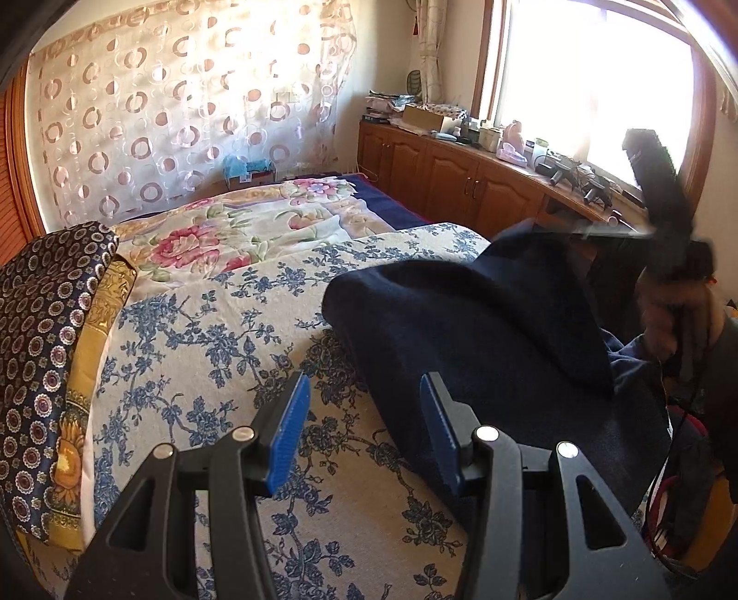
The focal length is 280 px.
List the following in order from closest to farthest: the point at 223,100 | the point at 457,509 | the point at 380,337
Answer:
the point at 457,509 → the point at 380,337 → the point at 223,100

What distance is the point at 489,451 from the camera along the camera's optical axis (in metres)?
0.066

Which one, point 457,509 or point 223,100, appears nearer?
point 457,509

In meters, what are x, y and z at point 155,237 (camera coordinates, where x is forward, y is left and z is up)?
(0.842, 0.814, 0.269)

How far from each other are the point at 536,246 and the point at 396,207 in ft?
3.203

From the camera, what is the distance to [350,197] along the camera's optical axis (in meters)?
1.166

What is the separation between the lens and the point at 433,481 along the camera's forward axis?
0.153m

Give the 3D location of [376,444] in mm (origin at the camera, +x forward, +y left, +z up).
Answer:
(177, -6, -94)

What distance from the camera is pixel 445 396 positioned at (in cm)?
9.4

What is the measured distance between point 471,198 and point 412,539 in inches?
59.35

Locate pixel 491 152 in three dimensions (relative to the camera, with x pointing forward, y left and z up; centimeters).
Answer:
(134.7, -72.3, 89.4)

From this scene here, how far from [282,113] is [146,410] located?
1975 mm

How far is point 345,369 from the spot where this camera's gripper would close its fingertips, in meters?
0.093

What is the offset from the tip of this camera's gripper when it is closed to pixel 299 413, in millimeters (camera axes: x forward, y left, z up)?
(-34, 25, -4)

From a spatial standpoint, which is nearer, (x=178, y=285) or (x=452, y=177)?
(x=178, y=285)

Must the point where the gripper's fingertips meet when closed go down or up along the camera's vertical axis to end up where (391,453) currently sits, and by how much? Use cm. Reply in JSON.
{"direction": "down", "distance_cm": 6.4}

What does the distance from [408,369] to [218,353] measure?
0.519 feet

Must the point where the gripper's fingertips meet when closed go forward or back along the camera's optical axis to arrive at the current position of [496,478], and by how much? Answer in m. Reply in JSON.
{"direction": "back", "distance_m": 0.075}

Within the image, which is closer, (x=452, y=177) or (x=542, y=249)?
(x=542, y=249)

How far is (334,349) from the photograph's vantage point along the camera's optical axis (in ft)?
0.772

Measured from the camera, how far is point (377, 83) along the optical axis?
169.3 centimetres

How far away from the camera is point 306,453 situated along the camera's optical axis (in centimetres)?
16.7

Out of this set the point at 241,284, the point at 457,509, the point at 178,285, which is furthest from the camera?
the point at 178,285

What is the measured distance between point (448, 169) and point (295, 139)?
3.503 feet

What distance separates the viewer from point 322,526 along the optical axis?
0.430 feet

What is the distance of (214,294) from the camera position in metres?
0.269

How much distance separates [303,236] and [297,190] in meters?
0.438
